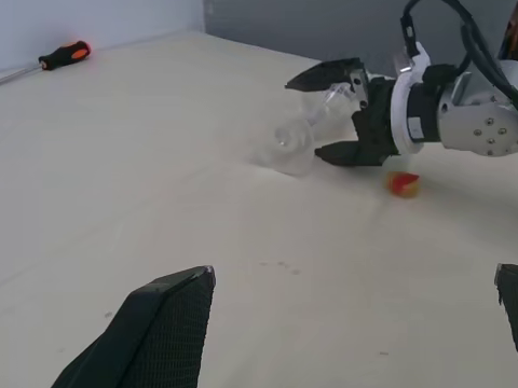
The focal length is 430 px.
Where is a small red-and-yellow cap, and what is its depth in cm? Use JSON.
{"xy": [405, 184], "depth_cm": 38.1}
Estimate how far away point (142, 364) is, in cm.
6.5
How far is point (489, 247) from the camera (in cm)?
33.8
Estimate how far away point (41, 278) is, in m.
0.27
